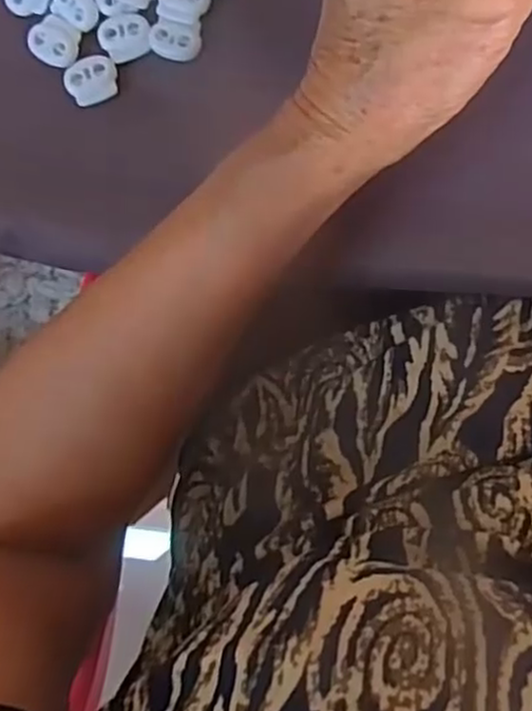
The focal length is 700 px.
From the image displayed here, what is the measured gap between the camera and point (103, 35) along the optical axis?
0.304 m

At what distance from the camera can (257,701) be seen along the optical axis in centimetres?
18.4

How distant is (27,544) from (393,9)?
214 mm

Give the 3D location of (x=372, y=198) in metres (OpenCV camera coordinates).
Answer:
(0.046, -0.068, 0.289)

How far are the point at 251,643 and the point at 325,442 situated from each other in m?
0.105

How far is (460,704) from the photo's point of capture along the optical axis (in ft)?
0.560

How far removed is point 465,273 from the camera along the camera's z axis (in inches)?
11.78

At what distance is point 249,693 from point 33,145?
64.8 cm

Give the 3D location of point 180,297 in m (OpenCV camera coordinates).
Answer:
(-0.027, -0.022, 0.250)

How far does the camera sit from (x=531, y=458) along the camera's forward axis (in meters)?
0.249

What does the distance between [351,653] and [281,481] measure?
0.114 m

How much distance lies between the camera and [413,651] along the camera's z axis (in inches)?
7.14

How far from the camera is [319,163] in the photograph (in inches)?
8.60

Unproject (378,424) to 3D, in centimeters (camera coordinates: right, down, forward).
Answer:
(4.7, 2.6, 28.1)

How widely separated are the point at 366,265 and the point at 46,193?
539 mm

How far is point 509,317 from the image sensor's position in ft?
0.963

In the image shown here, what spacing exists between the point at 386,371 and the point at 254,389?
0.224ft

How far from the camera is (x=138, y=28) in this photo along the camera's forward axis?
300 mm
